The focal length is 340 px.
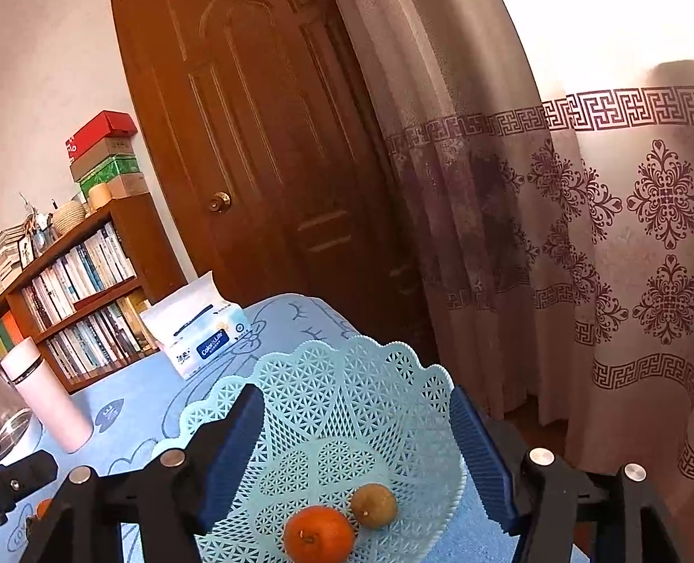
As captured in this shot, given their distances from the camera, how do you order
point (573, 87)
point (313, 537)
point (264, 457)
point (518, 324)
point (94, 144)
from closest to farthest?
point (313, 537)
point (264, 457)
point (573, 87)
point (518, 324)
point (94, 144)

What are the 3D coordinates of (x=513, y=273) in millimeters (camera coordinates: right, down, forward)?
(391, -22, 740)

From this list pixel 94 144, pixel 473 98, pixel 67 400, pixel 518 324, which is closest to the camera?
pixel 67 400

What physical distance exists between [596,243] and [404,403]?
1.177 feet

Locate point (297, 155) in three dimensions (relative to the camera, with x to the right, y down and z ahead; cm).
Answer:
(-16.5, -41.7, 107.2)

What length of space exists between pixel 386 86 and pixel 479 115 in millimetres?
232

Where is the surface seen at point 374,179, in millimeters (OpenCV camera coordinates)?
(90, -340, 1107)

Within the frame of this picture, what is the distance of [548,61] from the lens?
0.366 metres

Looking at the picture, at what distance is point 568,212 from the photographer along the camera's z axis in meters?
0.472

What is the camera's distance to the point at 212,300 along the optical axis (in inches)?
18.50

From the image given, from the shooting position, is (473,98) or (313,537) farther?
(473,98)

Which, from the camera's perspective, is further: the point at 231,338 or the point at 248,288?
the point at 248,288

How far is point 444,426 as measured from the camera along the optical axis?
0.560ft

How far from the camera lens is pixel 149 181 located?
1.065 meters

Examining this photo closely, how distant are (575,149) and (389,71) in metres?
0.450

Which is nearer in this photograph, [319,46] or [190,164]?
[319,46]

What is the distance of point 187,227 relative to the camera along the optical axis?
1128mm

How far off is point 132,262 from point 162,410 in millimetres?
759

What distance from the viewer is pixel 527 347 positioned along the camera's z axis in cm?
79.0

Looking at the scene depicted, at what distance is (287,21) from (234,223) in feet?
2.456

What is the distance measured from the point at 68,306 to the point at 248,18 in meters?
1.263

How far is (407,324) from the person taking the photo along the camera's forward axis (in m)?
1.267

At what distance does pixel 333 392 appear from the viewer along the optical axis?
25.9 cm
